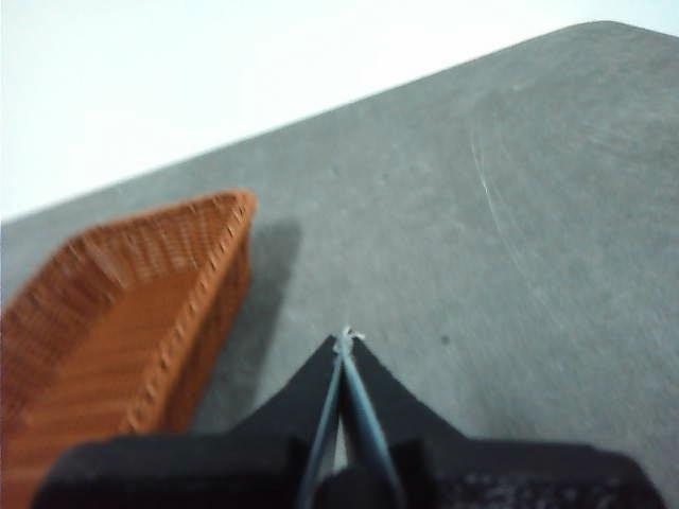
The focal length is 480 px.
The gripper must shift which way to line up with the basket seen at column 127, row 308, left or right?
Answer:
Left
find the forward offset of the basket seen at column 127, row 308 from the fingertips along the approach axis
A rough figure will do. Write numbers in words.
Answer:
Ten inches
